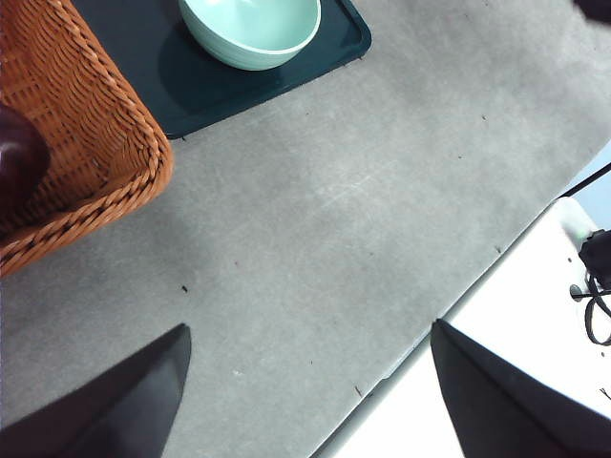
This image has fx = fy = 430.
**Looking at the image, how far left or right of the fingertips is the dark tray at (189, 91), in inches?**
left: 4.1 in

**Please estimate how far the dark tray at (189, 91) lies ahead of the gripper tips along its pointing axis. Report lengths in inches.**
10.8 in

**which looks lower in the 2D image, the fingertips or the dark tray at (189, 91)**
the fingertips

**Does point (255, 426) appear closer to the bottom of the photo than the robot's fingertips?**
yes

